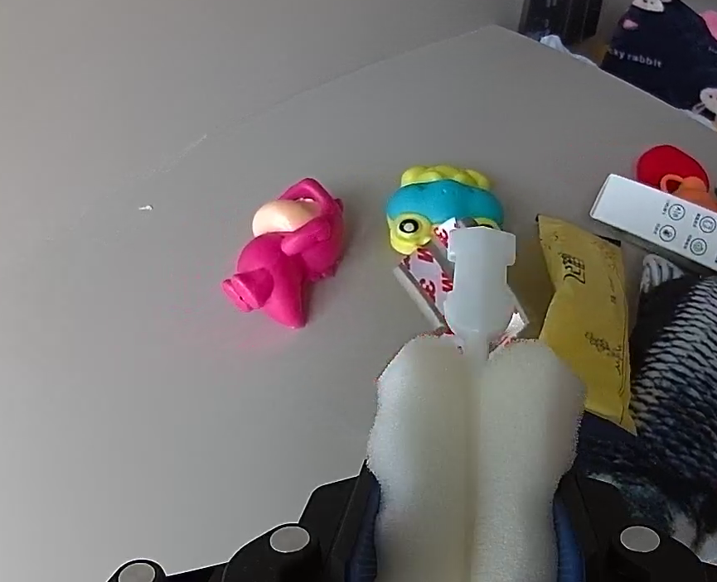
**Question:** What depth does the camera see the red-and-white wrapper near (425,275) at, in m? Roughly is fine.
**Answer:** About 0.19 m.

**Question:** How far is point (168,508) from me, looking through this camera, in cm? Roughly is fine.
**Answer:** About 17 cm.

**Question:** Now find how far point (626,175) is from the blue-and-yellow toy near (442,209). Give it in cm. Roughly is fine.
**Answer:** About 15 cm.

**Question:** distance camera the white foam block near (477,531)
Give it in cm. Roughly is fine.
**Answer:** About 9 cm.

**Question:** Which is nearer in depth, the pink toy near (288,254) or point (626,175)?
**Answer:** The pink toy near (288,254).

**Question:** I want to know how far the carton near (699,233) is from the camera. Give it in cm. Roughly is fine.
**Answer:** About 20 cm.

